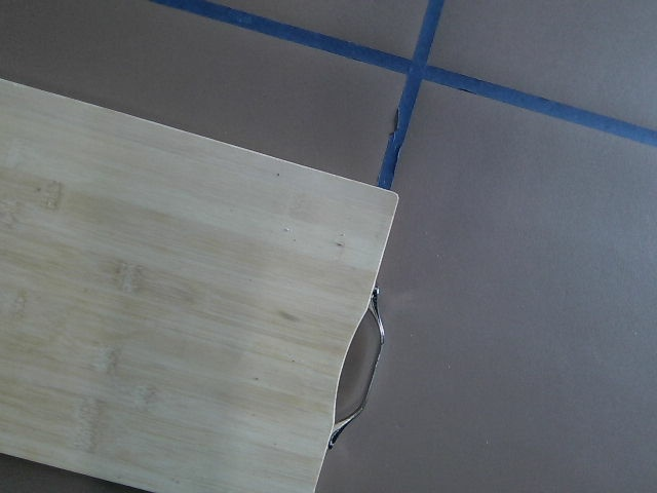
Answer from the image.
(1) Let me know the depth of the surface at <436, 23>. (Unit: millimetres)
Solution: The depth is 326mm.
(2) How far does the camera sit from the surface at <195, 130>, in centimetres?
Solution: Around 32.5cm.
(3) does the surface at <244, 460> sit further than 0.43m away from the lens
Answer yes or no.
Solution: no
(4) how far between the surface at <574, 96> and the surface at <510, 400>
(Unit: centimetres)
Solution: Roughly 22.0cm in a straight line.
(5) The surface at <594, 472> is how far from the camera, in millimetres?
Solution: I'd estimate 346mm.
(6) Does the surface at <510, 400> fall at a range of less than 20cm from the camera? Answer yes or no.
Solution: no
